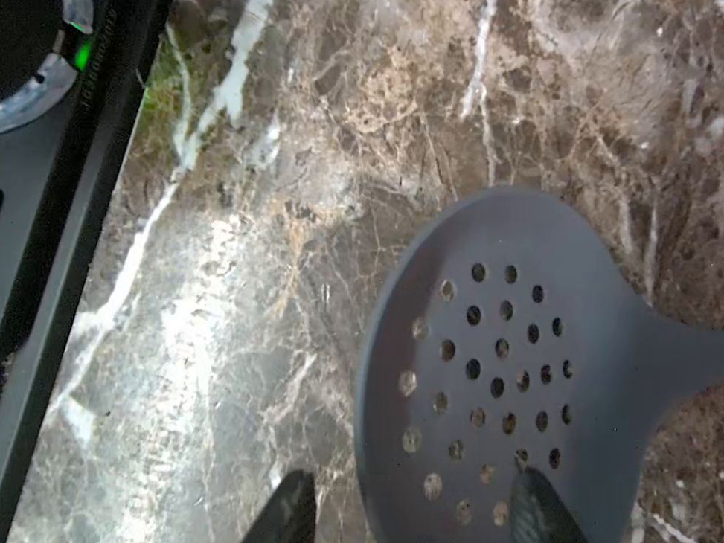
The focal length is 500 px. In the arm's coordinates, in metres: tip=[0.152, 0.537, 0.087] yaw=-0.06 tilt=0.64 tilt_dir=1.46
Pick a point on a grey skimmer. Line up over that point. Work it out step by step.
Grey skimmer: pixel (495, 381)
Going straight down, the gripper lands at: (407, 455)
Offset right in the image ~ 0.025 m
Offset up in the image ~ 0.014 m
Image right, in the arm's axes = (cos(yaw), sin(yaw)) = (cos(-0.06), sin(-0.06)) = (0.998, -0.060)
Image up, in the arm's axes = (-sin(yaw), cos(yaw)) = (0.060, 0.998)
Move = offset right * image right + offset up * image up = 0.025 * (0.998, -0.060) + 0.014 * (0.060, 0.998) = (0.026, 0.012) m
Target = tip + move = (0.152, 0.537) + (0.026, 0.012) = (0.178, 0.549) m
Distance to move = sqrt(0.026**2 + 0.012**2) = 0.029 m
Lined up before moving (within 0.02 m)? 0.029 >= 0.02, so no
